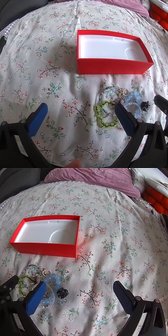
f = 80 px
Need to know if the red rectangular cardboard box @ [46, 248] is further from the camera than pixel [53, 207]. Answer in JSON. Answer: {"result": false}
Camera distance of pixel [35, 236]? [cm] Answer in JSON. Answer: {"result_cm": 17.5}
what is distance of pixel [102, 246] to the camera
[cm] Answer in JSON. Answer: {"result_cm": 21.8}
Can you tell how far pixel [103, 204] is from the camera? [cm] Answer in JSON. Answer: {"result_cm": 31.6}
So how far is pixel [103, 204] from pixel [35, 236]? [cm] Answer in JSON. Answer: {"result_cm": 31.3}
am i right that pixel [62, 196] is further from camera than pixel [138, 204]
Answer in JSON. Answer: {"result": false}
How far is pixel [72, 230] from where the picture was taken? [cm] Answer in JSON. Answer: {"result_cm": 18.5}
